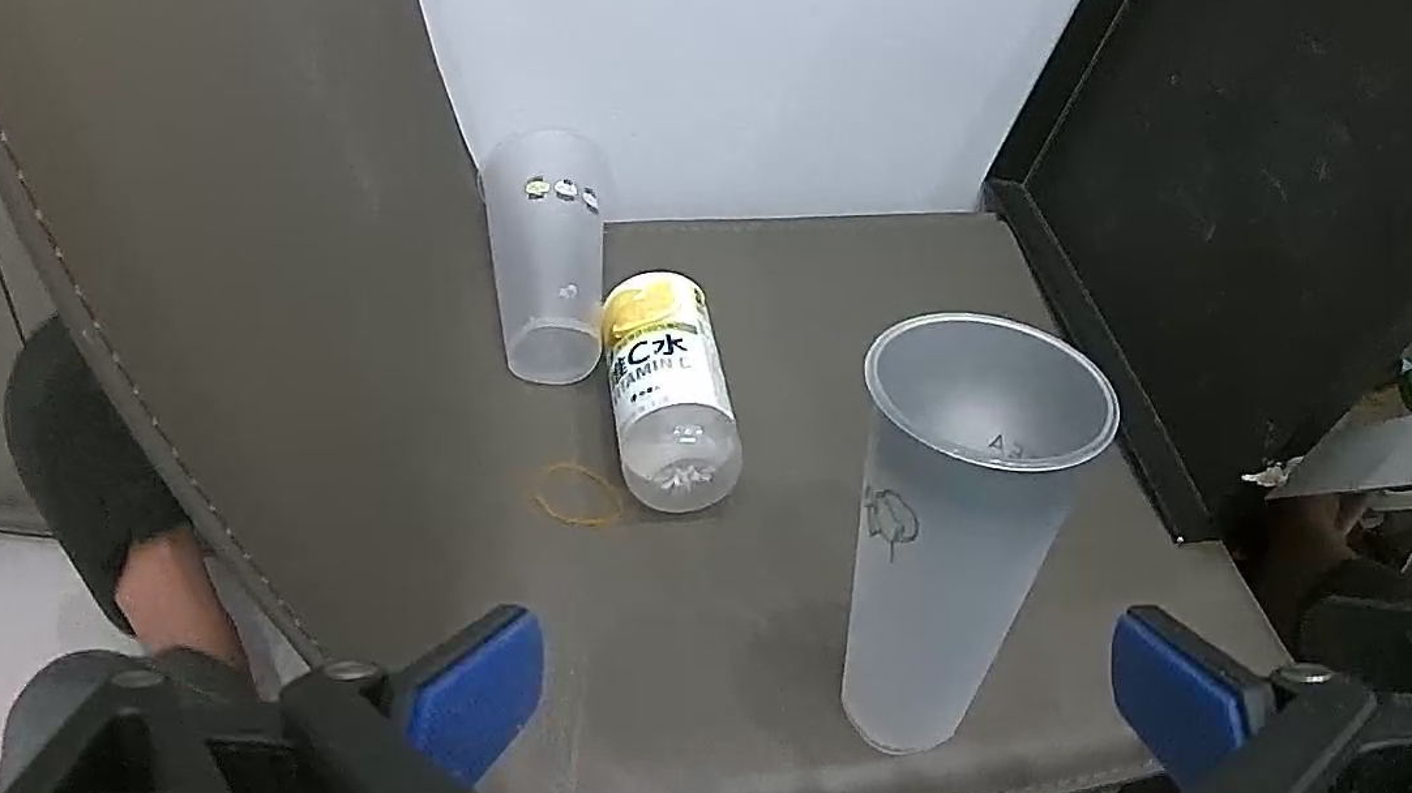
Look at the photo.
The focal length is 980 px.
Please give distance of the black tray at (1338,103) from the frosted grey plastic cup at (946,522).
(1) 0.210 metres
(2) 0.610 metres
(3) 0.358 metres
(4) 1.038 metres
Answer:
3
How far does the yellow-labelled bottle at (666,390) sit from the grey mat at (816,731)?
(1) 0.351 metres
(2) 0.180 metres
Answer:
2
how wide would u say the yellow-labelled bottle at (666,390) is
(1) 0.035 metres
(2) 0.060 metres
Answer:
2
What's the camera depth reading for the black tray at (1338,103)?
(1) 1.365 metres
(2) 0.476 metres
(3) 0.806 metres
Answer:
2
Distance of the grey mat at (816,731) from the lens?
(1) 0.239 metres
(2) 0.422 metres
Answer:
2
Say which is nearer to the lens: the frosted grey plastic cup at (946,522) or the yellow-labelled bottle at (666,390).
(1) the frosted grey plastic cup
(2) the yellow-labelled bottle
Answer:
1
